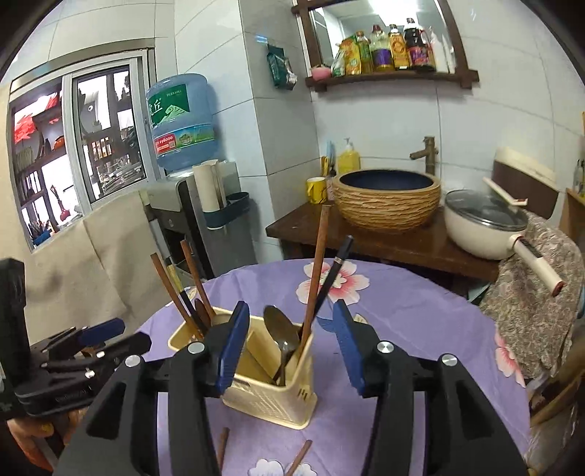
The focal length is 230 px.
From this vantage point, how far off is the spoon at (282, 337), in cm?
Roughly 18.8 cm from the viewpoint.
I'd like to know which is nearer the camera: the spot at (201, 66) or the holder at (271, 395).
The holder at (271, 395).
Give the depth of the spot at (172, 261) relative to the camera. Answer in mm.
Maybe 1010 mm.
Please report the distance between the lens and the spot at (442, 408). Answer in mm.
That's 44 mm.
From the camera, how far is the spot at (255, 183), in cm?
It's about 84.5 cm away.
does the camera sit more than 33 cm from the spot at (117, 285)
yes
